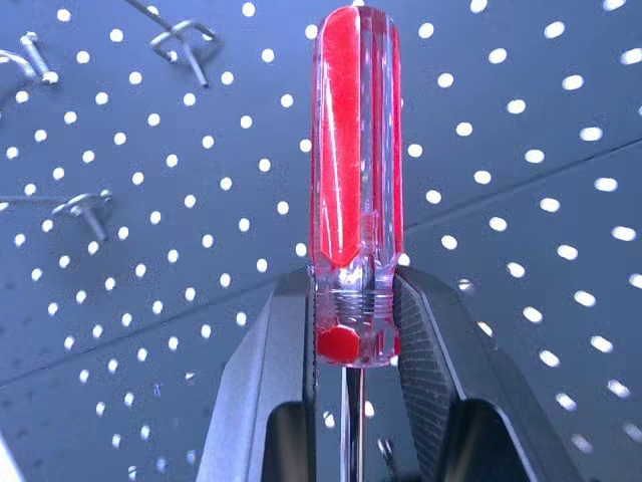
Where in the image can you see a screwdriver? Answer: 355,181
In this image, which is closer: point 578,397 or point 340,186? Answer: Point 340,186.
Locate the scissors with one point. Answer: No scissors in this image.
